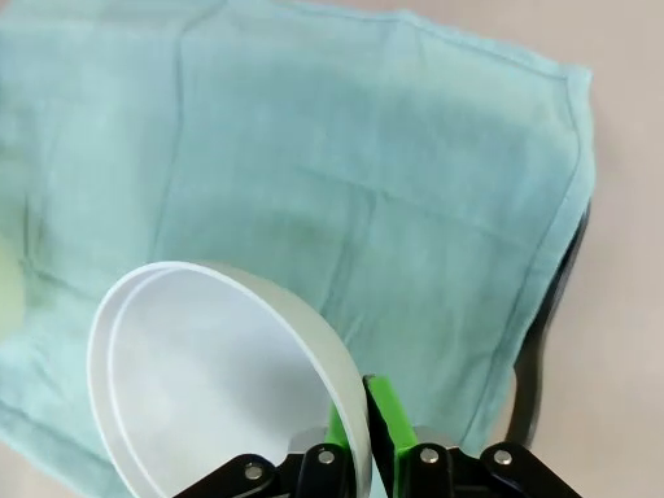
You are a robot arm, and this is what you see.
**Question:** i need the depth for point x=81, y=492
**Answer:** Approx. 261 millimeters.

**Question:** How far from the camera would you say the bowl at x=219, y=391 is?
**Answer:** Approx. 179 millimeters.

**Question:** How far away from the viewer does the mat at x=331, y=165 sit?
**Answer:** Approx. 220 millimeters.

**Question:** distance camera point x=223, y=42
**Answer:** Approx. 212 millimeters.

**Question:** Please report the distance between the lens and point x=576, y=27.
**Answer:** Approx. 196 millimeters.

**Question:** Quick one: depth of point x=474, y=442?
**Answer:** Approx. 213 millimeters.

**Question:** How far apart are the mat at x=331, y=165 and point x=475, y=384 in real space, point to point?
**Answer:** Approx. 126 millimeters.

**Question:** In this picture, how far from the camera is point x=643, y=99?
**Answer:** Approx. 191 millimeters.

